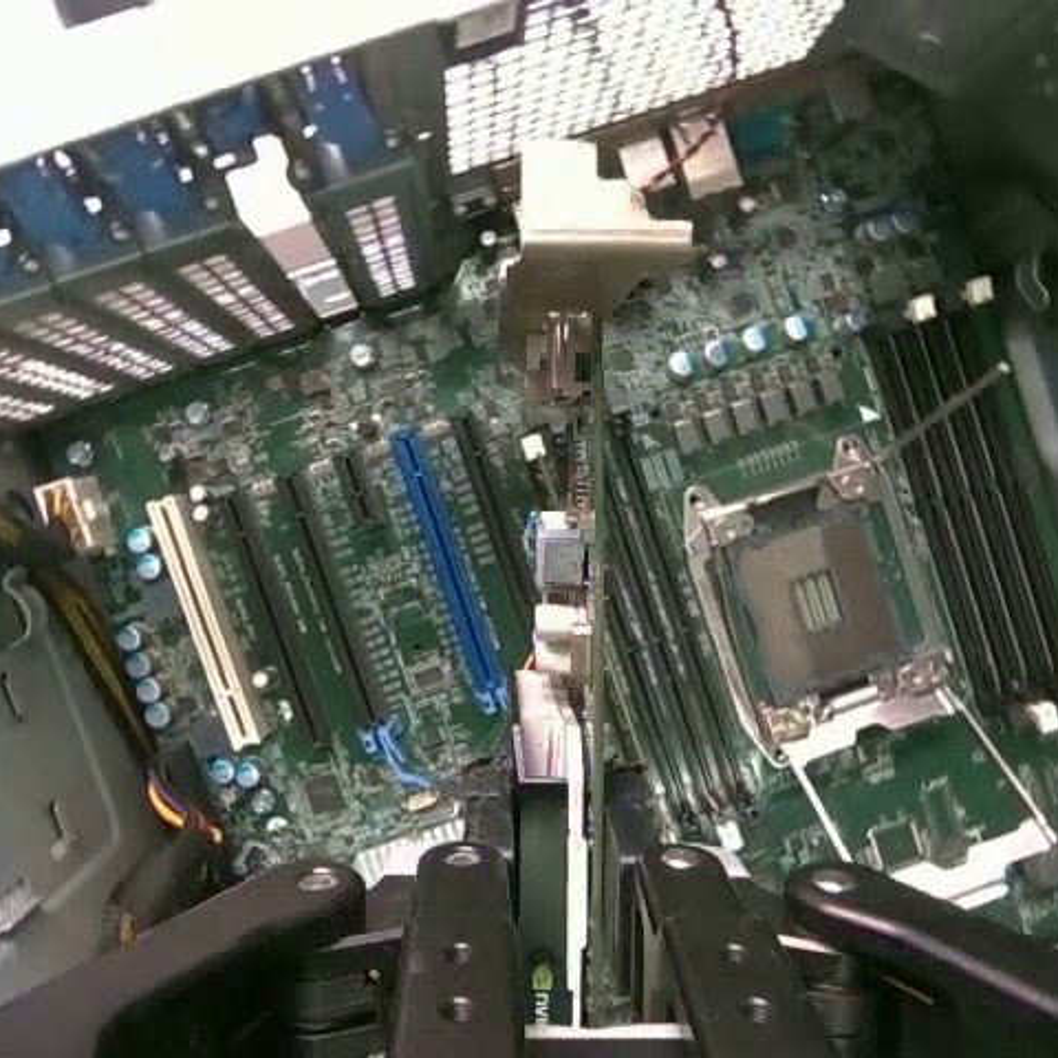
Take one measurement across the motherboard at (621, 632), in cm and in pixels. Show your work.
Actual span: about 30.5 cm
Edges: (209, 788), (1038, 475)
Apparent span = sqrt((1038 - 209)^2 + (788 - 475)^2) = 886 px
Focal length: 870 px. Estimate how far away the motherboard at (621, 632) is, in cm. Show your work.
Depth = focal length * actual span / apparent span = 870 * 30.5 / 886 = 29.9 cm
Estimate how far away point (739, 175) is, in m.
0.294
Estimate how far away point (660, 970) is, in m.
0.090
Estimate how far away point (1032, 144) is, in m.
0.259
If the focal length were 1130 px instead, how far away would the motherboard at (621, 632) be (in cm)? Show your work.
Depth = focal length * actual span / apparent span = 1130 * 30.5 / 886 = 38.9 cm
